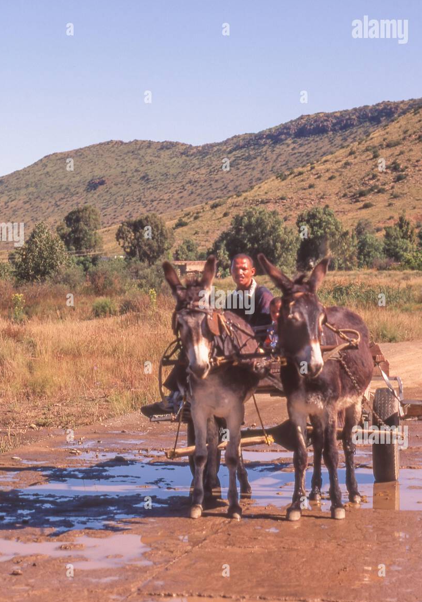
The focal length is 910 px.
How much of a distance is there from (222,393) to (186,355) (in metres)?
0.44

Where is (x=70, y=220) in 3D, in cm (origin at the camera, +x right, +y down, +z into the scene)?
(-1226, -700, 8012)

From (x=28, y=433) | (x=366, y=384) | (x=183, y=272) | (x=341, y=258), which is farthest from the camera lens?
(x=341, y=258)

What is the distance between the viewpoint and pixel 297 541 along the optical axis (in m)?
7.11

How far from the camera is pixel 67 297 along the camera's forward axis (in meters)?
29.2

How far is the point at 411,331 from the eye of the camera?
2452 centimetres

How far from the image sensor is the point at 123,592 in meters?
5.88

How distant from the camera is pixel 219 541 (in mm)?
7137

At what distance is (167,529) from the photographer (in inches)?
297

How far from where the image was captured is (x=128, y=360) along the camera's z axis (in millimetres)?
17710

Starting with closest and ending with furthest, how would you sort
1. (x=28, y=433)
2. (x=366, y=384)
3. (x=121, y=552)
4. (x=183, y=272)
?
(x=121, y=552), (x=366, y=384), (x=28, y=433), (x=183, y=272)

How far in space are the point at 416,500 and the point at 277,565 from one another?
250 cm

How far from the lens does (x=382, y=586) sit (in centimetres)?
595

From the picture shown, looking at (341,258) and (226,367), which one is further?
(341,258)

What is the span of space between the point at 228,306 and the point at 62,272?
86.4 feet

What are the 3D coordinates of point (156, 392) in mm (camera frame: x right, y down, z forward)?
(-891, 1492, 14914)

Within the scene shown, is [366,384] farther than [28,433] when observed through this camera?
No

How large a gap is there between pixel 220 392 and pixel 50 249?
99.2 feet

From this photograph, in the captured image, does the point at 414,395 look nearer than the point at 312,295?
No

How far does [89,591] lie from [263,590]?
1130mm

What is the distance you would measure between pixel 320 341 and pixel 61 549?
8.62 ft

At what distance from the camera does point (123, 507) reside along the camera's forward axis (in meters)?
8.38

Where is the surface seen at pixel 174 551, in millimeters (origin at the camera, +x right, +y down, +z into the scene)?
(-275, 1902, 6869)
